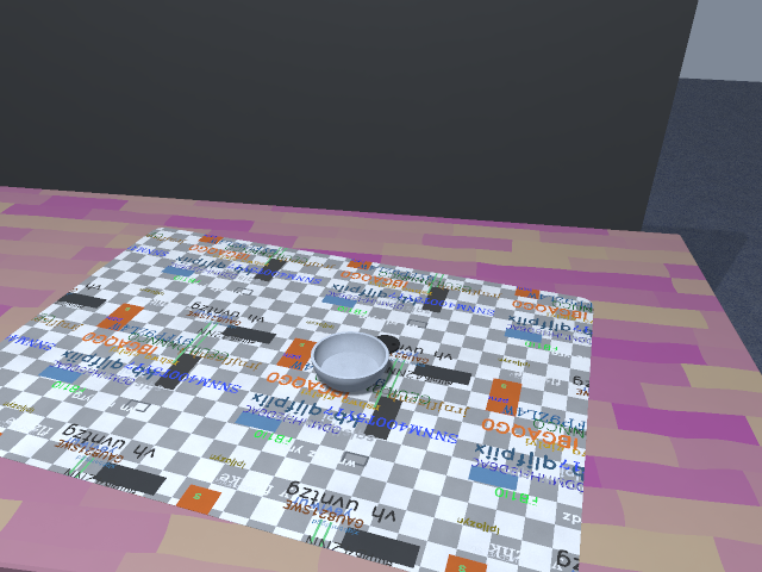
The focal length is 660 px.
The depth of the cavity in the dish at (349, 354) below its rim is 0.016 m.
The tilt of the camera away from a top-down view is 59°.
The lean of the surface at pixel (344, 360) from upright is 90°.
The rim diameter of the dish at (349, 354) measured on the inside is 0.060 m.
